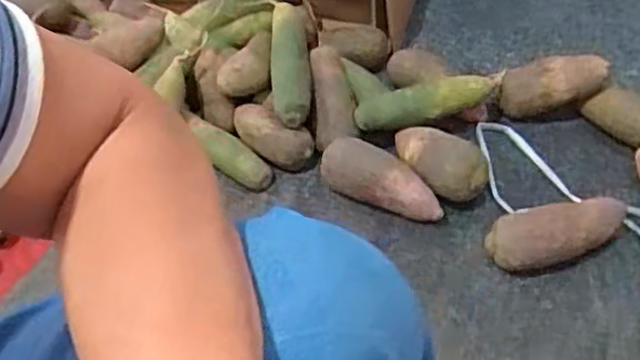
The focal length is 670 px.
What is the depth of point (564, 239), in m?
0.801
